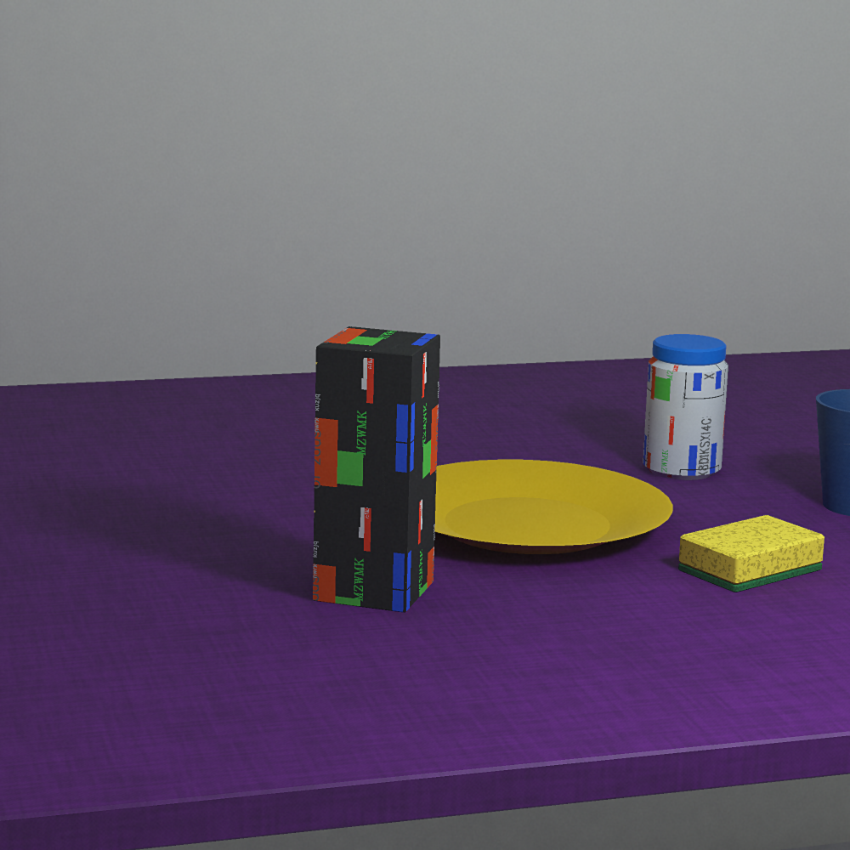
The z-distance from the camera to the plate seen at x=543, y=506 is 1.8 metres.
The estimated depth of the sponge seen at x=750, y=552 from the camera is 1.6 metres.
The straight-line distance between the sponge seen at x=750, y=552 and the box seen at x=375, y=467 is 0.3 metres.
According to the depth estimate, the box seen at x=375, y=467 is 1.5 metres from the camera.
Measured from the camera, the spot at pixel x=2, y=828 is 1.2 metres away.
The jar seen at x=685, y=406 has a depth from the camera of 1.8 metres.
